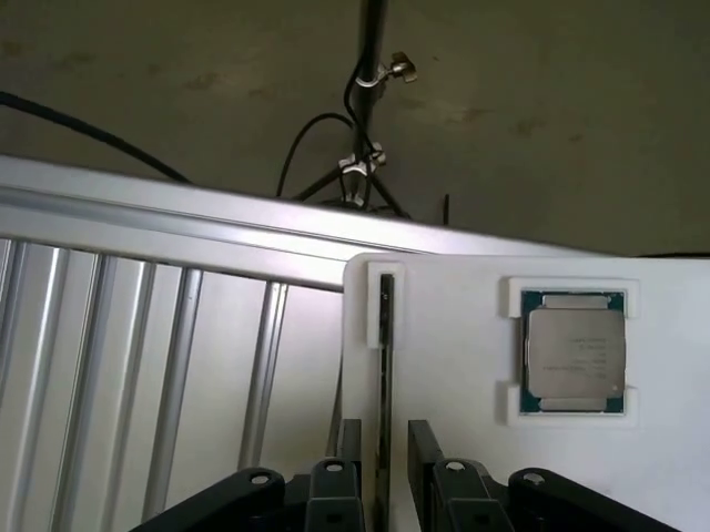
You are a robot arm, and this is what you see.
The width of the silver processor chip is 42 mm.
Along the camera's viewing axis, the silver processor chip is 184 mm out.
